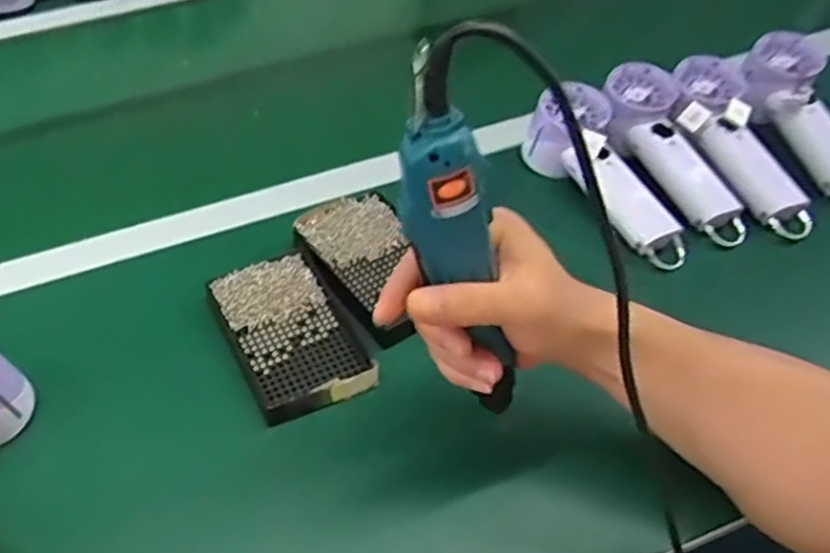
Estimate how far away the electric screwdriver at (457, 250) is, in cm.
36.6
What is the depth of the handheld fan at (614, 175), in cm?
60.4
